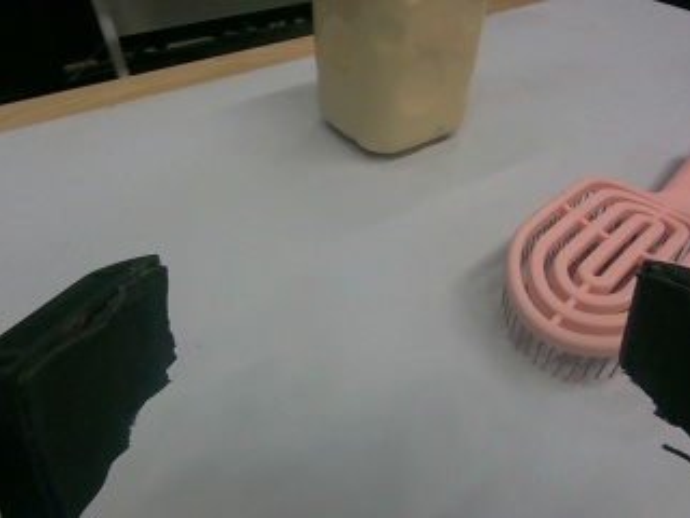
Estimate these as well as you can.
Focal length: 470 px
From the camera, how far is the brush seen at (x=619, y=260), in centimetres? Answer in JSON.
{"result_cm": 19.5}
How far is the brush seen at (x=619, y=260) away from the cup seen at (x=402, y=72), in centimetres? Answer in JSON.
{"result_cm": 14.7}
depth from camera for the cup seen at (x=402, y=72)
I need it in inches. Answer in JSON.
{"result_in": 10.1}
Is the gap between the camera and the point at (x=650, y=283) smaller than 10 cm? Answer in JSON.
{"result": true}
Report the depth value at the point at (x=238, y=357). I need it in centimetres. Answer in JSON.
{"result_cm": 19.4}
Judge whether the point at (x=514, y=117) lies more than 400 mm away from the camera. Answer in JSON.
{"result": false}
